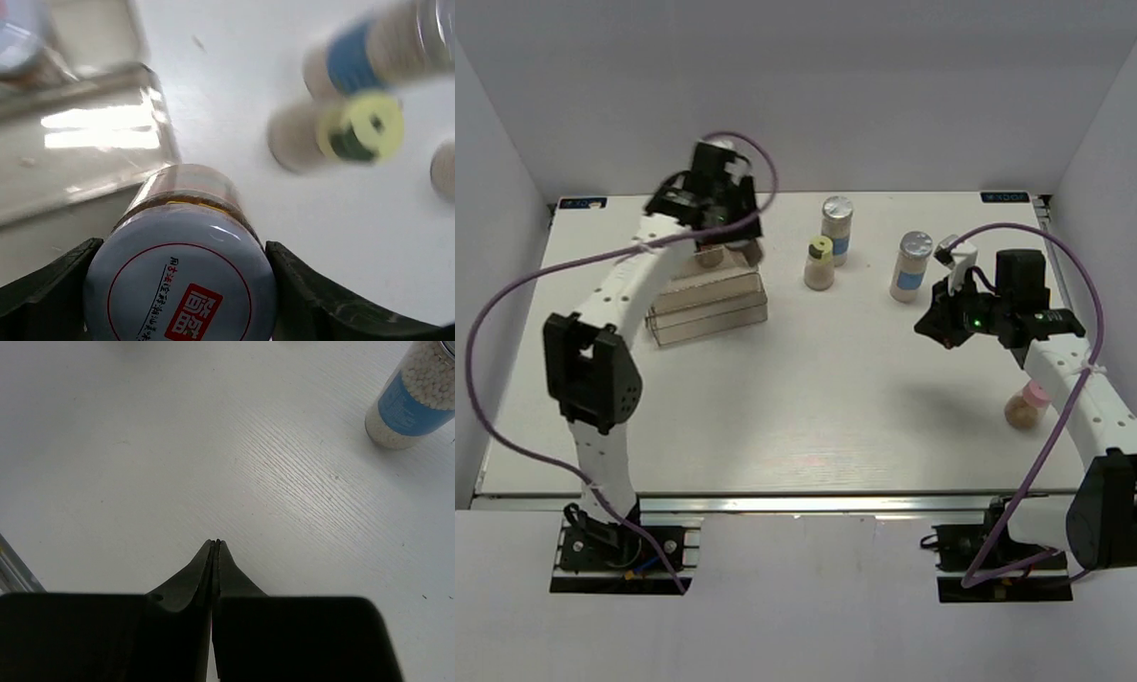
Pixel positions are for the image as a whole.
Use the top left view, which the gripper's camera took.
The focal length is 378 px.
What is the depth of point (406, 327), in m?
0.063
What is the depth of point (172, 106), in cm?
32.5
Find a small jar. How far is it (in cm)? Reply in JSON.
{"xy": [178, 290], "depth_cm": 10.9}
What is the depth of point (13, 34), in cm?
20.7
